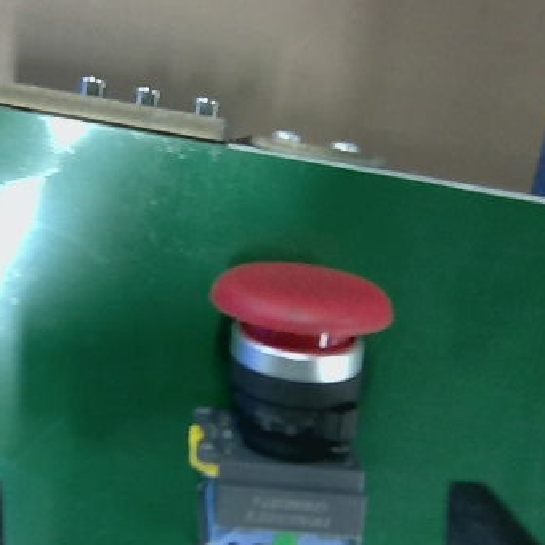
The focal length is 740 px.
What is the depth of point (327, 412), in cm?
17.2
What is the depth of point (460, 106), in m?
0.24
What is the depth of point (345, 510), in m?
0.17
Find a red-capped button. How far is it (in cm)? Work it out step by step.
Pixel: (303, 300)
Edge pixels: (214, 286), (391, 315)
Size in pixels = √((391 − 214)² + (315 − 286)²) = 179 px
Actual size ≈ 4.3 cm
Depth = focal length × actual size ÷ size in pixels = 740 × 4.3 ÷ 179 = 17.8 cm
